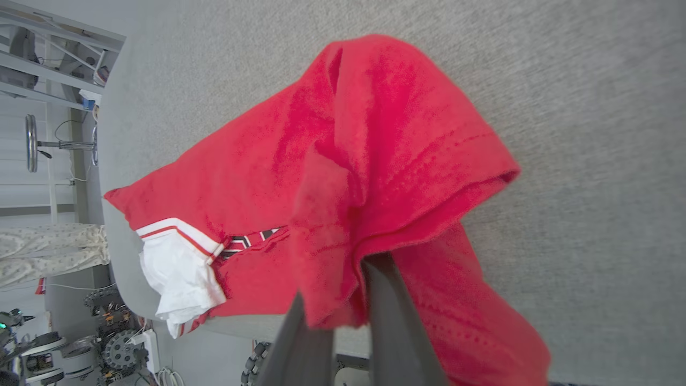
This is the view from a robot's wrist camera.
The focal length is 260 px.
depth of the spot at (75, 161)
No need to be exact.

about 232 centimetres

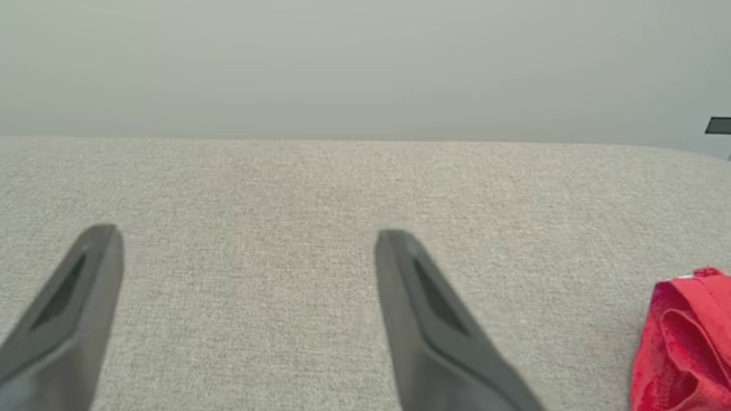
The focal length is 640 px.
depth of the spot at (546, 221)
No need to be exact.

about 44 centimetres

